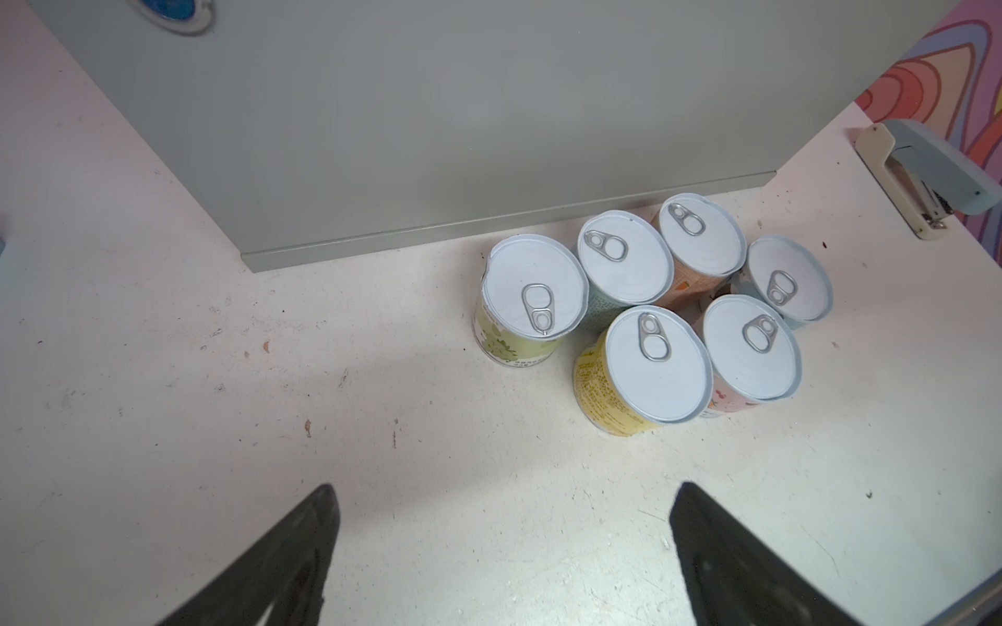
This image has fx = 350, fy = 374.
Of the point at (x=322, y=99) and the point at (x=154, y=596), the point at (x=154, y=596) is lower.
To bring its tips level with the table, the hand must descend 15.6 cm.
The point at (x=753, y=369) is 6.0 cm above the table.
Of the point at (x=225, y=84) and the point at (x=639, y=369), the point at (x=225, y=84) is higher.
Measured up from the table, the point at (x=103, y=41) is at 15.6 cm.
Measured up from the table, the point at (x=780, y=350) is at 6.0 cm.
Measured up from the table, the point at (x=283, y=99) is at 13.1 cm.
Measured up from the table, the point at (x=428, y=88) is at 13.3 cm.
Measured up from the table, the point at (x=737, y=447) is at 0.0 cm.
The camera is 26.2 cm above the table.
